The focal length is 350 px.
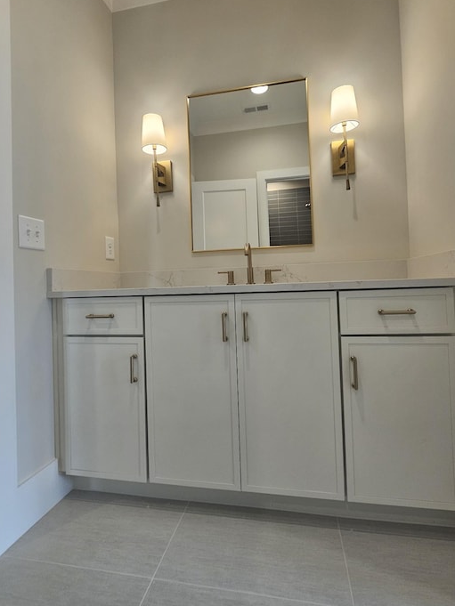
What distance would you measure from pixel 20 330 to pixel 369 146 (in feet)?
6.02

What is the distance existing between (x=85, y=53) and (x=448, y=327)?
6.98ft

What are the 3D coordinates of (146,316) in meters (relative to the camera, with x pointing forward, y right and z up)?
(1.45, -0.34, -0.05)

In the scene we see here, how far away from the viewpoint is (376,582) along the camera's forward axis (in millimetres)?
1084

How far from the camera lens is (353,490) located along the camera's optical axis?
4.26ft

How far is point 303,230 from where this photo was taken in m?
1.85

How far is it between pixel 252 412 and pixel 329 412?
29 centimetres

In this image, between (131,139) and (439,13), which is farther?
(131,139)

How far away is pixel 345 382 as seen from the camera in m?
1.29

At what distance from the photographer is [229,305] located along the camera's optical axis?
137 centimetres

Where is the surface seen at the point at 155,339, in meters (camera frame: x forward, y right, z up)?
(1.45, -0.30, -0.15)

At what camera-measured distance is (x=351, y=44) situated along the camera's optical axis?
1.73 metres

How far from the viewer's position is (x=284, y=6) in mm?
1789

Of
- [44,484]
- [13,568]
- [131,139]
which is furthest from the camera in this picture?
[131,139]

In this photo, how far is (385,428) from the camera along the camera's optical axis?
4.15 ft

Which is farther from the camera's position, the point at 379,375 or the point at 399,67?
the point at 399,67

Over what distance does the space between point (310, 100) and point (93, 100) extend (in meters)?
1.18

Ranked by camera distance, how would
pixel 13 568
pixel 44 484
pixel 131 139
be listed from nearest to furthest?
1. pixel 13 568
2. pixel 44 484
3. pixel 131 139

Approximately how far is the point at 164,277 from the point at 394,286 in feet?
4.11

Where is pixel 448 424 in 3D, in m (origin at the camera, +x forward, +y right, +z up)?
(1.22, 0.77, -0.42)

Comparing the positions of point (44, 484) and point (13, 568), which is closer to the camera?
point (13, 568)

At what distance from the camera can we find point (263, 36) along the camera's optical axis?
6.00 ft

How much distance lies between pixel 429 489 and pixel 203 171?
178 cm
